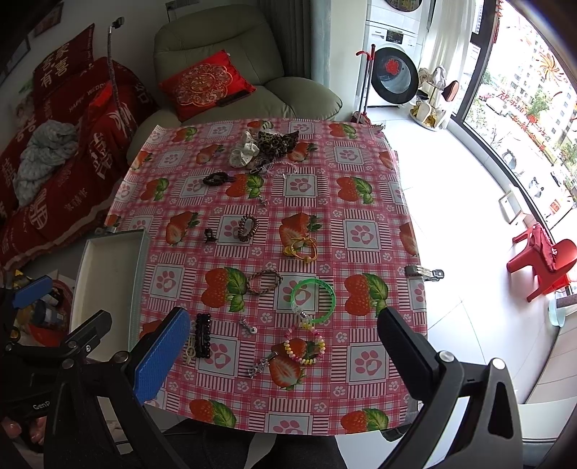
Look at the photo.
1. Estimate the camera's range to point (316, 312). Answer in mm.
About 361 millimeters.
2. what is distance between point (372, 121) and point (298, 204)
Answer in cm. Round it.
About 171 centimeters.
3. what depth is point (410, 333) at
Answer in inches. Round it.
About 3 inches.
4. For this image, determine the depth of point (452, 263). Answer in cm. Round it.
About 102 centimeters.
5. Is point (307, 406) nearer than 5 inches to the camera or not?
No.
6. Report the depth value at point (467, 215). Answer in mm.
About 1162 millimeters.
